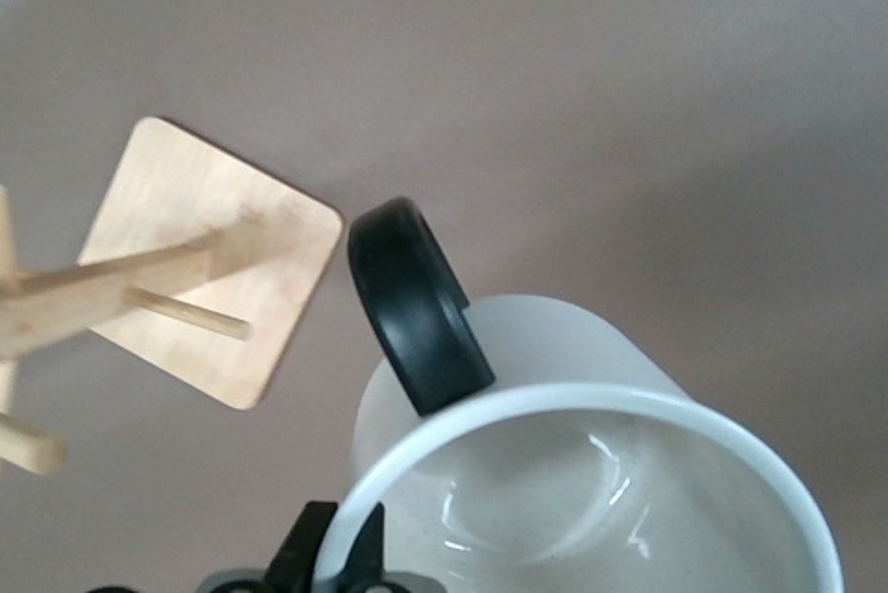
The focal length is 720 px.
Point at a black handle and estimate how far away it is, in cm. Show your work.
Pixel: (414, 298)
Edge pixels: (369, 213), (461, 397)
Size in the image = sqrt((461 - 369)**2 + (397 - 213)**2) = 206 px
True size ~ 3.6 cm
Depth = focal length * true size / size in the image = 720 * 3.6 / 206 = 12.6 cm
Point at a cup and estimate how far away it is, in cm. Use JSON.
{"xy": [545, 471], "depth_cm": 20.2}
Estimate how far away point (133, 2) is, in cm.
48.7
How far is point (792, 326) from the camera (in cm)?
46.8
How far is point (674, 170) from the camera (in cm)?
46.2
